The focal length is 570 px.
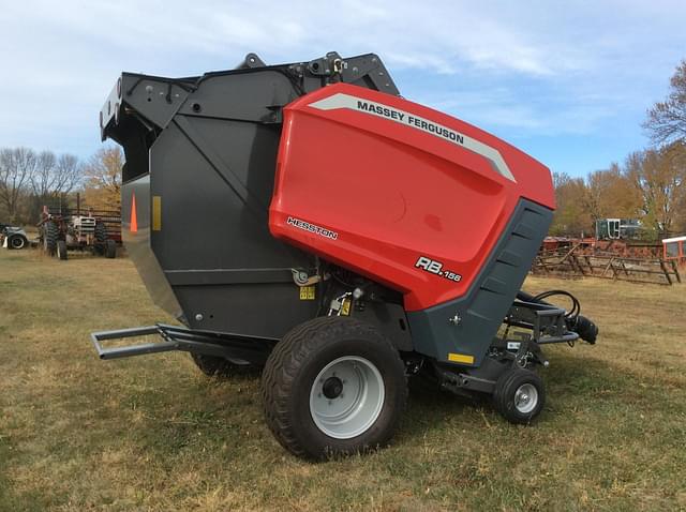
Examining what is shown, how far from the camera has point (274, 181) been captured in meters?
3.61

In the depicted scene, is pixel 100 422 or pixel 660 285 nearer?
pixel 100 422

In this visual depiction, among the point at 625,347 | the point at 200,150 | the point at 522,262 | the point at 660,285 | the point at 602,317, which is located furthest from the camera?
the point at 660,285

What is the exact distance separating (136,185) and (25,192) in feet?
258

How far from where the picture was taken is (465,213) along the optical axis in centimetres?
394

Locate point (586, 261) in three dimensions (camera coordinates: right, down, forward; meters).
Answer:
(8.24, 0.20, 19.27)

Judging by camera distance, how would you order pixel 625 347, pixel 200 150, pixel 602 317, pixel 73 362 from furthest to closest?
pixel 602 317
pixel 625 347
pixel 73 362
pixel 200 150

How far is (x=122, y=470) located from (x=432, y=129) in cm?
289

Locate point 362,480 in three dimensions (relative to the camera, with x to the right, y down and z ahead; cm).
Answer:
(11, 129, 328)

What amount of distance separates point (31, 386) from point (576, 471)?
4.51m

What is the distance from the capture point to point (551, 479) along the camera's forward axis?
3352 millimetres

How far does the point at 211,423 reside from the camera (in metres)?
4.16

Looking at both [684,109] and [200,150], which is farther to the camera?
[684,109]

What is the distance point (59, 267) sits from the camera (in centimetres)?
1911

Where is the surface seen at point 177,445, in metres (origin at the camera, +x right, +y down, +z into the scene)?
(-1.09, 1.25, 3.76)

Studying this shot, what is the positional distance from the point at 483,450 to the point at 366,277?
1.37 meters

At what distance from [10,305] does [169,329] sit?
7.27 metres

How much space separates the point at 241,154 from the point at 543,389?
2.81 m

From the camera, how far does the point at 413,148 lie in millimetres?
3754

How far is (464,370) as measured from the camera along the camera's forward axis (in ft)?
13.8

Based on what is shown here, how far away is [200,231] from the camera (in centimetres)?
356

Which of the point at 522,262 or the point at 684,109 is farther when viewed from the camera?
the point at 684,109

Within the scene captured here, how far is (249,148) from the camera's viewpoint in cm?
364
